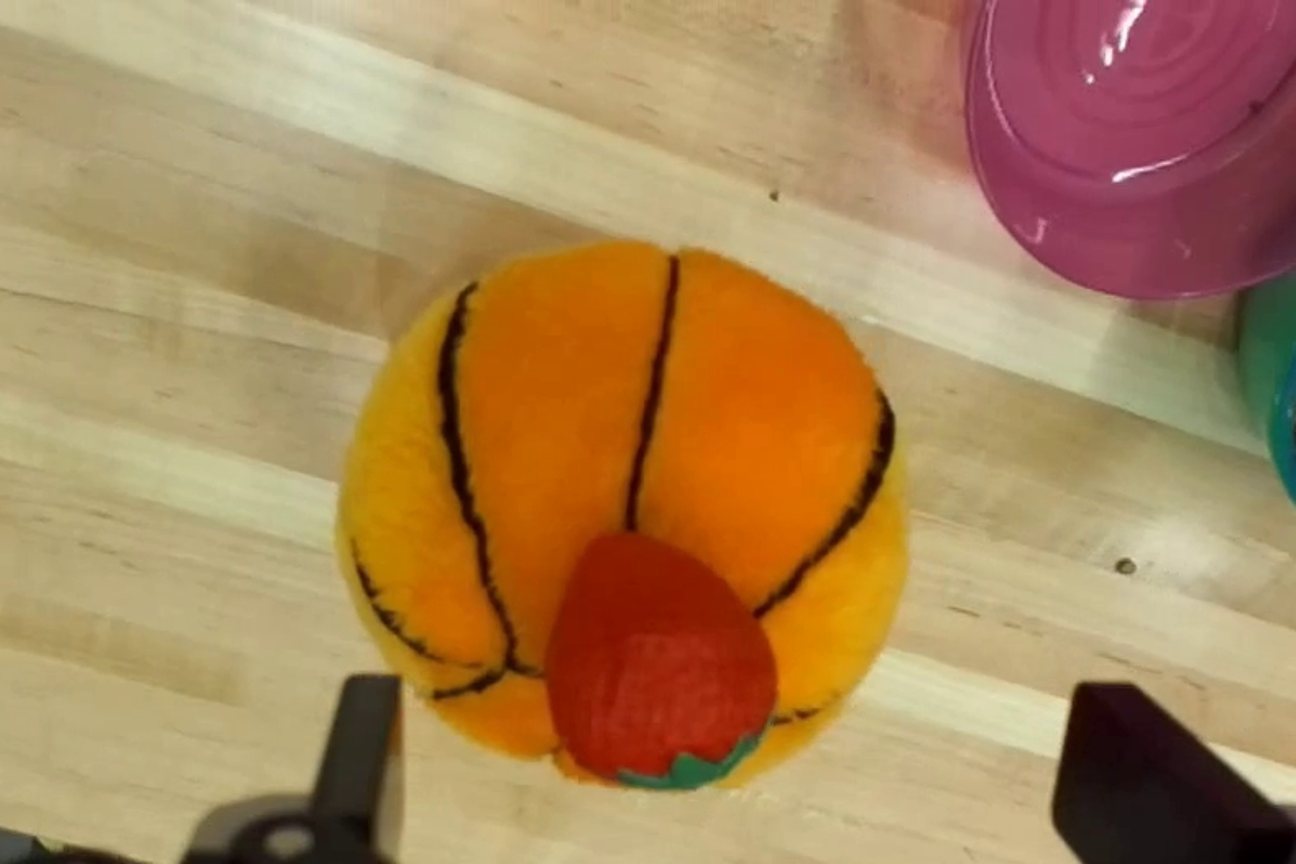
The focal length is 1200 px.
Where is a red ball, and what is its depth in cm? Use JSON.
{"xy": [659, 659], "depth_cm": 21.5}
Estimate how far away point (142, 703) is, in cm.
45.1
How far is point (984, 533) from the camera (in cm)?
39.7
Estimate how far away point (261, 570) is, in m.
0.414
